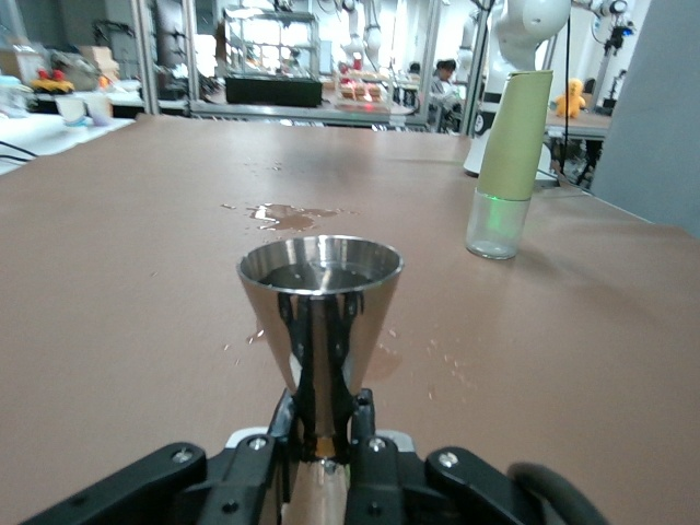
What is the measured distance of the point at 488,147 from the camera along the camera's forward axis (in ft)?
1.805

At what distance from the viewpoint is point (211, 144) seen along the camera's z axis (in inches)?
44.58

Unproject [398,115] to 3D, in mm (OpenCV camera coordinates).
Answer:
(236, -792, 2205)

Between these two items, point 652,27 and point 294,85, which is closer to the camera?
point 652,27

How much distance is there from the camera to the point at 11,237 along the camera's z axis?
1.721 feet

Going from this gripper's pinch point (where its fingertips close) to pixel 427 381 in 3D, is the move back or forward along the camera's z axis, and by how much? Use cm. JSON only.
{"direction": "forward", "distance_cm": 17.7}

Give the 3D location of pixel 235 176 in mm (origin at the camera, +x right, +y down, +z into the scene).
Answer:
(-239, -184, 861)

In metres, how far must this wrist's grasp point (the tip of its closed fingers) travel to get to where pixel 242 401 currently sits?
0.162

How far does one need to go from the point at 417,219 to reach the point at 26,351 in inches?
21.17

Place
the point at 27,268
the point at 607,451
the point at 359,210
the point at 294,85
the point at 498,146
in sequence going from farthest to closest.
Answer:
1. the point at 294,85
2. the point at 359,210
3. the point at 498,146
4. the point at 27,268
5. the point at 607,451

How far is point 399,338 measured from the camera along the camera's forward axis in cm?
39.3

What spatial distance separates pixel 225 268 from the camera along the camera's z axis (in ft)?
1.621

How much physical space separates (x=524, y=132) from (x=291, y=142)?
2.839 feet

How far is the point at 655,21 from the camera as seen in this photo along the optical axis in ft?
4.873

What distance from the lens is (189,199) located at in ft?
2.325

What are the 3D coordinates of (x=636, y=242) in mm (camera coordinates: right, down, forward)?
(453, -40, 673)

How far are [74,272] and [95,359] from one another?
16.9cm

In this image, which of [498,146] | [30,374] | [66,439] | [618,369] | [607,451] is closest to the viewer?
[66,439]

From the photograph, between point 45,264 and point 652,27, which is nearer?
point 45,264

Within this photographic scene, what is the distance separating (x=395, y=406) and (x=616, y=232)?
0.597 metres

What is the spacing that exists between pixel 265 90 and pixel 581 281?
192.9 centimetres

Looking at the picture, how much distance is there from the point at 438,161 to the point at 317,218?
600 millimetres

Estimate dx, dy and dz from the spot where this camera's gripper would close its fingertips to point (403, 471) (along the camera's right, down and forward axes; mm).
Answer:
(24, -7, -51)

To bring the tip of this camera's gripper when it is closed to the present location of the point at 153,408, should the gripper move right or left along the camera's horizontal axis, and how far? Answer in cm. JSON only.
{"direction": "left", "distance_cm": 12.9}

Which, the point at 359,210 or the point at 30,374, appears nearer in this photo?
the point at 30,374

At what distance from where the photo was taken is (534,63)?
0.939 metres

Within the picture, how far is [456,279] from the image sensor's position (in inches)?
20.14
